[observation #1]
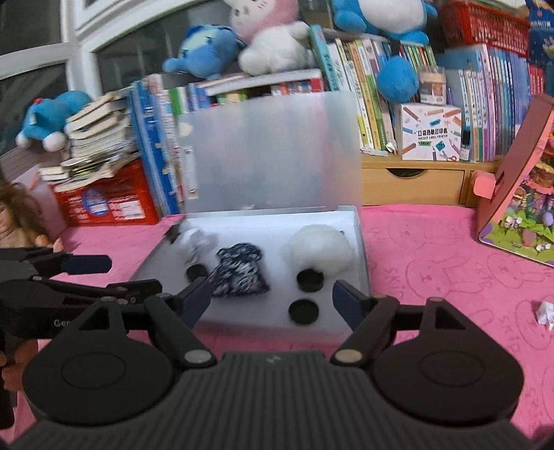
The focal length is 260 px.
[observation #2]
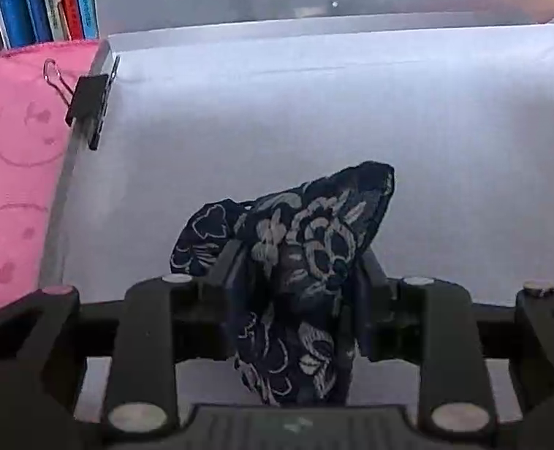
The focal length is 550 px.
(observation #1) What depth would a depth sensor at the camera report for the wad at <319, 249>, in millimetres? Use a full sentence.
The wad at <319, 249> sits 311 mm from the camera.
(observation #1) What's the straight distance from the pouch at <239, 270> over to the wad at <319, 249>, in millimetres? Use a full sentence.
The estimated distance from the wad at <319, 249> to the pouch at <239, 270> is 101 mm.
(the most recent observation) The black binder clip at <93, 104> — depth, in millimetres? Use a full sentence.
Seen from the camera, the black binder clip at <93, 104> lies at a depth of 235 mm.
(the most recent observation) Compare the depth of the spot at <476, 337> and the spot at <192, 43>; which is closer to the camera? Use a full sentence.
Comparing the spot at <476, 337> with the spot at <192, 43>, the nearer to the camera is the spot at <476, 337>.
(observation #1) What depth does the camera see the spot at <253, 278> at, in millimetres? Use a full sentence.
The camera sees the spot at <253, 278> at a depth of 289 mm.
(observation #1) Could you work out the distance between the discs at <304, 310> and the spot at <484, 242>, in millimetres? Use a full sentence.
The distance from the discs at <304, 310> to the spot at <484, 242> is 305 mm.
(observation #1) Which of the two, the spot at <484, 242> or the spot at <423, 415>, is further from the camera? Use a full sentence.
Between the spot at <484, 242> and the spot at <423, 415>, the one lying at greater depth is the spot at <484, 242>.
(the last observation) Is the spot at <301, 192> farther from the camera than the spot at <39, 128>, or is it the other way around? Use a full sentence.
Of the pair the spot at <301, 192> and the spot at <39, 128>, the one farther out is the spot at <39, 128>.
